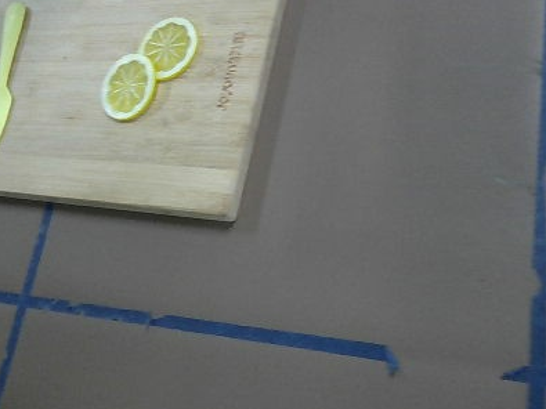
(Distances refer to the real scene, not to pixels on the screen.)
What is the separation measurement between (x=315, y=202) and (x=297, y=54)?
0.127 metres

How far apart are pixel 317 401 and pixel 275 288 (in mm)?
80

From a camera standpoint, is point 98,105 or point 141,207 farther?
point 98,105

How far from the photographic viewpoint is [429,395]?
0.387 meters

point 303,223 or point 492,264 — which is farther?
point 303,223

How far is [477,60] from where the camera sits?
442 millimetres

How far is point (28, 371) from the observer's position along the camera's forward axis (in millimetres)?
509

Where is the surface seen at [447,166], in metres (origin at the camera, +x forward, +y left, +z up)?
(0.427, -0.117, 0.026)

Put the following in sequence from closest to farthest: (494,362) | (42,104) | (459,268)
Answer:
1. (494,362)
2. (459,268)
3. (42,104)

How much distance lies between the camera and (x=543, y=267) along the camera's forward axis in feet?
1.260

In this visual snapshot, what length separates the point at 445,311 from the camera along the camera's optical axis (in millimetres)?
399

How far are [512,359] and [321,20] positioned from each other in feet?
0.948

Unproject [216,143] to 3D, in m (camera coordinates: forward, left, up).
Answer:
(0.488, 0.043, 0.047)

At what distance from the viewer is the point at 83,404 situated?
0.480m

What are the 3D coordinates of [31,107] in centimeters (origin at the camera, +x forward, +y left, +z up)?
(58.1, 22.0, 8.9)

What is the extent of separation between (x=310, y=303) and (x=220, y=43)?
22.5 centimetres

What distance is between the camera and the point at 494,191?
0.410m

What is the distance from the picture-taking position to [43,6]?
620 mm

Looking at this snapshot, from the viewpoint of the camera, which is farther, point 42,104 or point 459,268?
point 42,104

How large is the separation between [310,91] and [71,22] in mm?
258

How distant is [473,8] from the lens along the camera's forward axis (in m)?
0.456

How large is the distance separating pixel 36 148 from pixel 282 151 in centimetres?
23.0

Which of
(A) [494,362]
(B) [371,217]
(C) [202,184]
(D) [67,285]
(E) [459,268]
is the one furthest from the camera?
(D) [67,285]
